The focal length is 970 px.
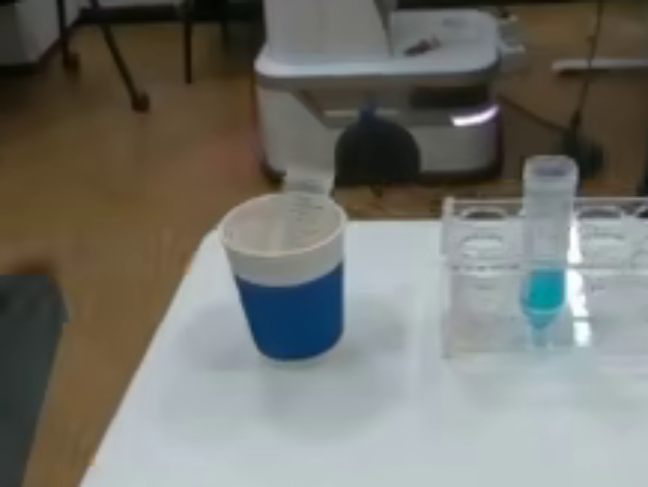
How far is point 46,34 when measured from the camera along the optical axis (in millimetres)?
3330

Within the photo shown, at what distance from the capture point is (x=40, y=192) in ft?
8.27

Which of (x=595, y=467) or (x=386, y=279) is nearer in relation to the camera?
(x=595, y=467)

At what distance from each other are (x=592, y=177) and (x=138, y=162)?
3.865ft

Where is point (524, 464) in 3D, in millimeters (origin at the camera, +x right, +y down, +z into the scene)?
(111, 123, 524)

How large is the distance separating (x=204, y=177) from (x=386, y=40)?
0.59m

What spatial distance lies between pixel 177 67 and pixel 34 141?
1.966 feet

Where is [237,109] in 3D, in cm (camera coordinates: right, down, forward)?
(-24.7, -38.5, 286.3)

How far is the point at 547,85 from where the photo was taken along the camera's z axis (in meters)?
2.80

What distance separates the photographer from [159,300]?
2.02m

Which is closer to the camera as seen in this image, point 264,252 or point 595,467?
point 595,467

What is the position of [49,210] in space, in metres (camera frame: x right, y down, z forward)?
(-0.675, -0.077, 2.430)

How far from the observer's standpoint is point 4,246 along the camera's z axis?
2301 mm

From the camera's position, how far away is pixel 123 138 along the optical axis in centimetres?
275.1

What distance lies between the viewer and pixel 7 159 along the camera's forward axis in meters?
2.73

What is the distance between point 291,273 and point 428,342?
0.11 metres

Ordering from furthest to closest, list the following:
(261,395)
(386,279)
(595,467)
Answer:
(386,279)
(261,395)
(595,467)

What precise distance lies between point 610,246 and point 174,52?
9.227 ft

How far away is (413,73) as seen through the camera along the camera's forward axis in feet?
7.22

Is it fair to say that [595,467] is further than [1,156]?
No

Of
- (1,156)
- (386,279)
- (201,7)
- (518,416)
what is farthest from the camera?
(201,7)

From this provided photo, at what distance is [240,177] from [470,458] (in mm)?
1985

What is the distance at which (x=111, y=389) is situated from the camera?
1786 mm
